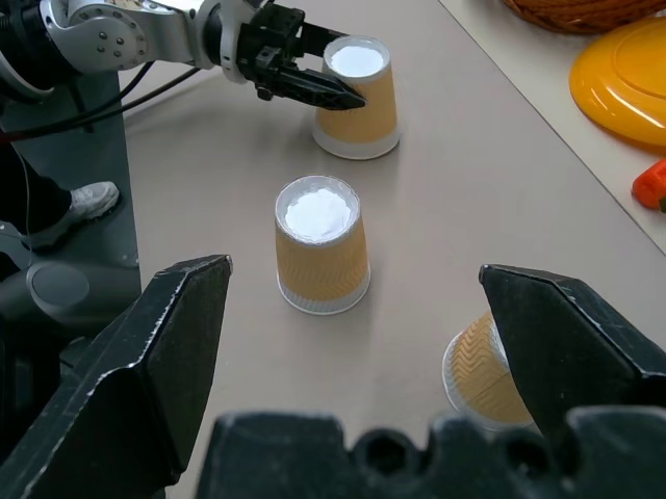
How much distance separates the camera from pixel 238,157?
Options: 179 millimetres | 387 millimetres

387 millimetres

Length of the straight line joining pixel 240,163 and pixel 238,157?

9 millimetres

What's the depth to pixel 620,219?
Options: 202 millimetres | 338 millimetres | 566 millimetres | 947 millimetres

338 millimetres

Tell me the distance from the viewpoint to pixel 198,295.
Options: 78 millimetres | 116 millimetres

78 millimetres

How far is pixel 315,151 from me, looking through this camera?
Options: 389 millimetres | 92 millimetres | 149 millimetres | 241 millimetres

389 millimetres

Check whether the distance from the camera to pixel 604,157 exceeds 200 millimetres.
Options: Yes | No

Yes

